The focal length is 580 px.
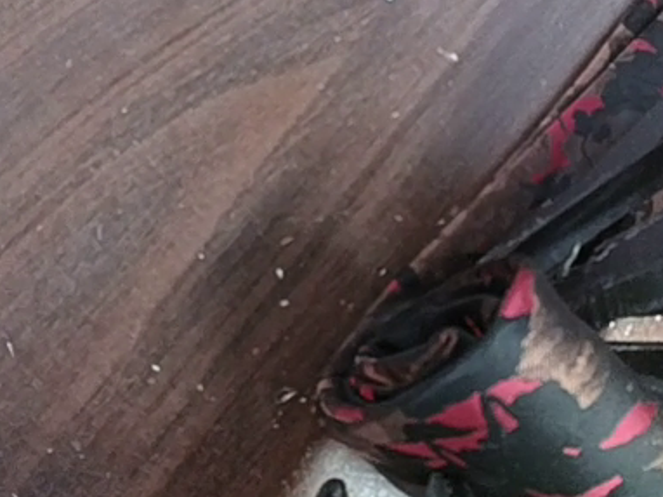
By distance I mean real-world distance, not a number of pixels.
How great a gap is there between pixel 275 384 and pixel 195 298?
27mm

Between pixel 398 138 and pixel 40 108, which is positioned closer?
pixel 40 108

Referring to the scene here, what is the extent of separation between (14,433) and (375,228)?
0.324 feet

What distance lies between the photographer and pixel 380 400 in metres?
0.088

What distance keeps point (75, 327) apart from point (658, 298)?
0.118 meters

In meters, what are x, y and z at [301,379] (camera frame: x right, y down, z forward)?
(-0.007, 0.030, 0.132)

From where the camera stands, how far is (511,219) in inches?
6.01

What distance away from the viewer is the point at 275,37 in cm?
14.5

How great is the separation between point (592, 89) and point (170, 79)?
128mm

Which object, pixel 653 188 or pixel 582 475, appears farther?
pixel 653 188

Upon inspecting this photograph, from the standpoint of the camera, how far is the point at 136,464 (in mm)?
120

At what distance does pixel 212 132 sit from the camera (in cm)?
13.7

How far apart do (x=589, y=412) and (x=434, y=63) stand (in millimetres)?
109

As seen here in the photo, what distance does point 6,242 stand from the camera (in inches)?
4.76

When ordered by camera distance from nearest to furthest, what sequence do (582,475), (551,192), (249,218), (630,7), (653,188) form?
(582,475) → (653,188) → (249,218) → (551,192) → (630,7)

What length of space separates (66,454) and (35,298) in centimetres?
3.5

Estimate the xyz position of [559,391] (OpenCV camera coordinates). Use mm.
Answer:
(33, 21, 78)

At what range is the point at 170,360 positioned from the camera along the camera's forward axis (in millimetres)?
126

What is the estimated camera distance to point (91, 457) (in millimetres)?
118

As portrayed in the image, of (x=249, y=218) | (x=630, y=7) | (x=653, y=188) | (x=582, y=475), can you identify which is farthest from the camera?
(x=630, y=7)

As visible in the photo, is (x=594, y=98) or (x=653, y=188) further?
(x=594, y=98)

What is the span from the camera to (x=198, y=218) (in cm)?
13.3

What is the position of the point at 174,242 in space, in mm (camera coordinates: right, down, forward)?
(-36, -1, 131)
